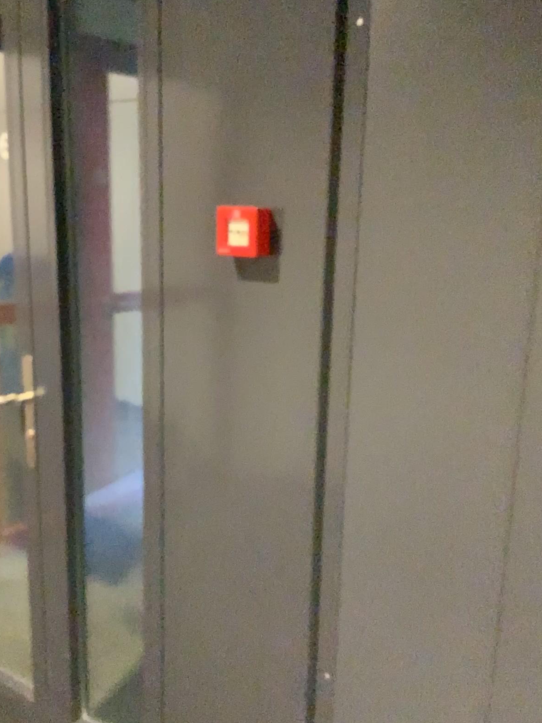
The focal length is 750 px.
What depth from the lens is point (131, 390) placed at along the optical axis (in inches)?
139

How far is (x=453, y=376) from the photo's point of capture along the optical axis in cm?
123

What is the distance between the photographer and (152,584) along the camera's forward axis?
1.69 metres

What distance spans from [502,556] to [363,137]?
2.37 ft

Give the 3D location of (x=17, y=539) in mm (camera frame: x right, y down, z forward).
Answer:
(-1138, 797, 3318)

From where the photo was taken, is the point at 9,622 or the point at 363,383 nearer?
the point at 363,383

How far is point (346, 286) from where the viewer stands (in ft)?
4.27

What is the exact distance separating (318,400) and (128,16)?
226 centimetres

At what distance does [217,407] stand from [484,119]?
0.71 metres

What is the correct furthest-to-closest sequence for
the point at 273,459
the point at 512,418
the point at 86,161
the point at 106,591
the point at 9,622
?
the point at 86,161 > the point at 9,622 > the point at 106,591 > the point at 273,459 > the point at 512,418

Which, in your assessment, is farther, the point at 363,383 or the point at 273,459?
the point at 273,459

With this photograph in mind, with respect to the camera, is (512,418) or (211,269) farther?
(211,269)

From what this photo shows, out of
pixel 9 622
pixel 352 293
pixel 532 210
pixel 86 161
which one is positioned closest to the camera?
pixel 532 210

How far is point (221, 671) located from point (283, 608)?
250 millimetres

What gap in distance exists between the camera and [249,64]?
1.31 metres

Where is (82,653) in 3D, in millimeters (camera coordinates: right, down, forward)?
(-496, 769, 1955)

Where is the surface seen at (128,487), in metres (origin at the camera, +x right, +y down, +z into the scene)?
(-0.67, 0.59, 3.47)

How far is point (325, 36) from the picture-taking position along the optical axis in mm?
1225

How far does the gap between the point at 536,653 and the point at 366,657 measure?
32cm

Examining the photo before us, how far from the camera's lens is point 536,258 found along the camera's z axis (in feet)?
3.67

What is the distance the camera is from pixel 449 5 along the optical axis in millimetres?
1131

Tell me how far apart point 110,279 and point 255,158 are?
215 centimetres

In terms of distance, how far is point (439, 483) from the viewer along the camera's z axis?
1.28 meters
